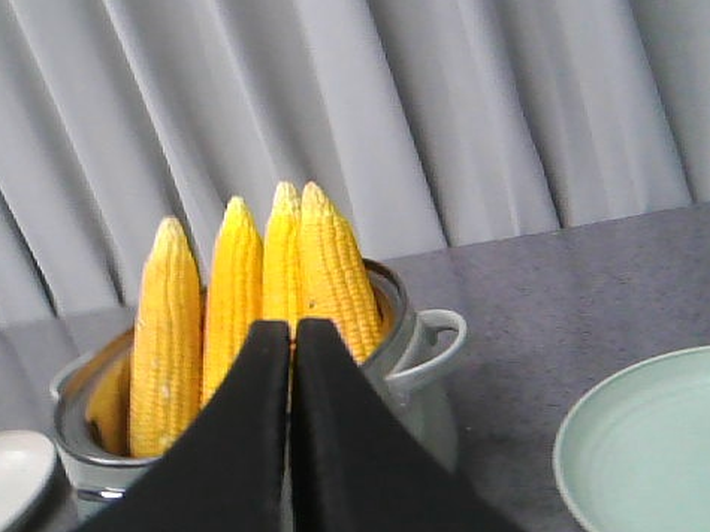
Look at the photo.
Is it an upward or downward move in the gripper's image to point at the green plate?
Down
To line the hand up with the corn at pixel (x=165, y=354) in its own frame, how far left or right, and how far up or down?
Left 8.4 cm and down 22.1 cm
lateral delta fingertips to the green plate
Right 22.2 cm
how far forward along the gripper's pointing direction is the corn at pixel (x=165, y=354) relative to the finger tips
33.8 cm
